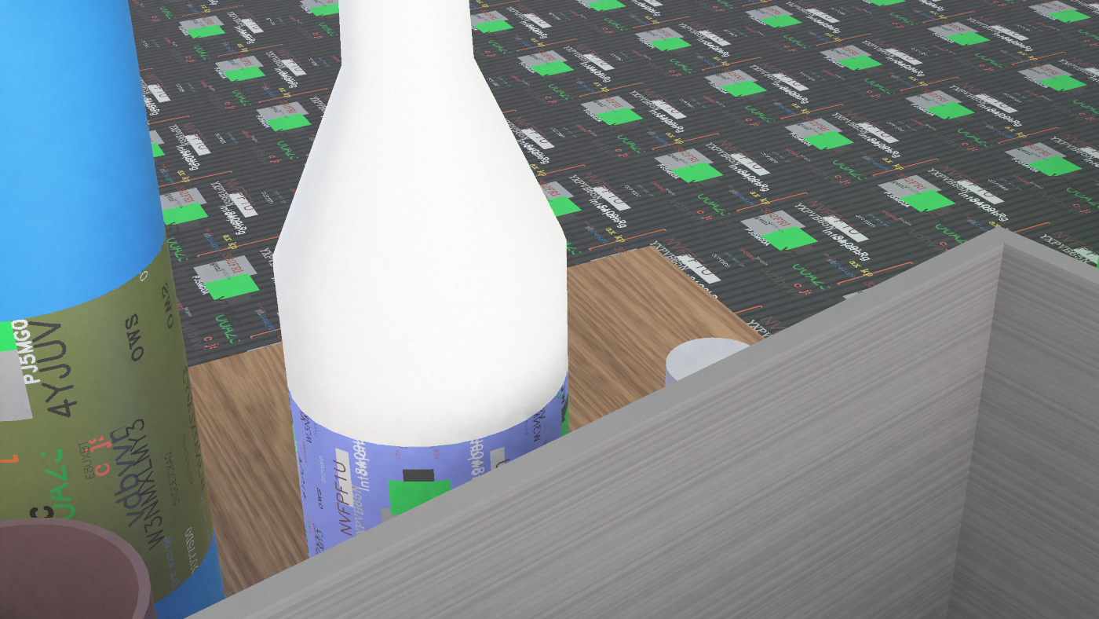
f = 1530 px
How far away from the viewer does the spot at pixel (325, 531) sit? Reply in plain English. It's 41.1 cm away.
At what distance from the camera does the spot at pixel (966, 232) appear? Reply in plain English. It's 212.3 cm away.
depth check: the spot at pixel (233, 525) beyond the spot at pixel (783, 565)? Yep.
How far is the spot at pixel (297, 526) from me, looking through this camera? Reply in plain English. Roughly 59.3 cm.
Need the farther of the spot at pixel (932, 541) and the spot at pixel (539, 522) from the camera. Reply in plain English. The spot at pixel (932, 541) is deeper.
